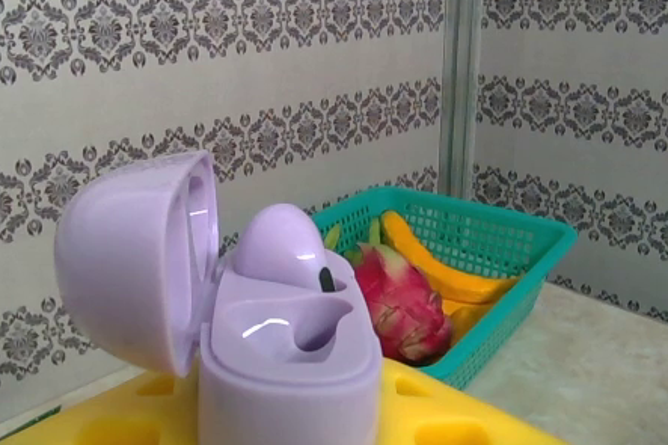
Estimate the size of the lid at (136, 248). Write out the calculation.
True span ≈ 2.4 cm
Endpoints: (136, 163), (136, 364)
Span in pixels = 364 - 163 = 201 px
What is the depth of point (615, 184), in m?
0.737
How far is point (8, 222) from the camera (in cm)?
50.9
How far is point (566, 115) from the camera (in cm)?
76.5
